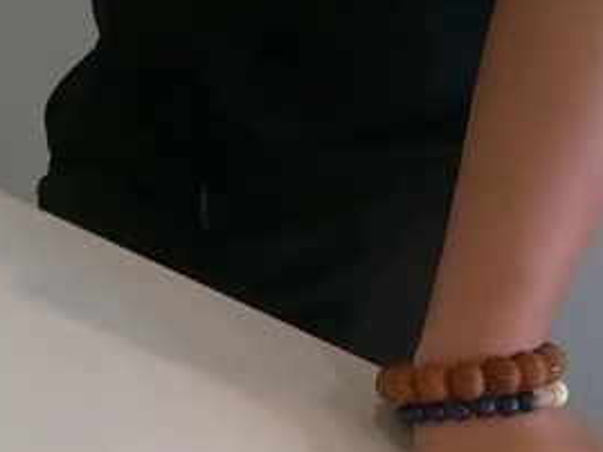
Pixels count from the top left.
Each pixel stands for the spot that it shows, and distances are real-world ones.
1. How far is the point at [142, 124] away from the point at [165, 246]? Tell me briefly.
About 9.1 cm.
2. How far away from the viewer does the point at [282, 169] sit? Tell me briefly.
I'd estimate 55.5 cm.
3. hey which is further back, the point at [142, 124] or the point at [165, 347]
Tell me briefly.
The point at [142, 124], it's more distant.
